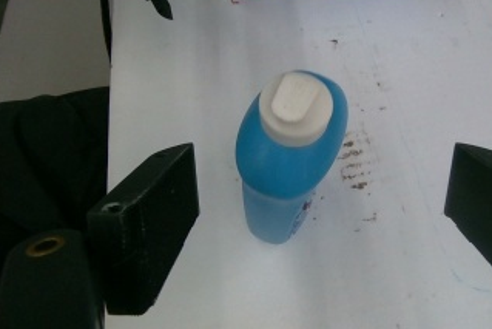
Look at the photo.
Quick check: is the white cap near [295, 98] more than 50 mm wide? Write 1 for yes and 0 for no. 0
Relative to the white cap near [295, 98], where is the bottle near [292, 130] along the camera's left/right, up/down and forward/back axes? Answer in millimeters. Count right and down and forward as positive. [-1, 13, 4]
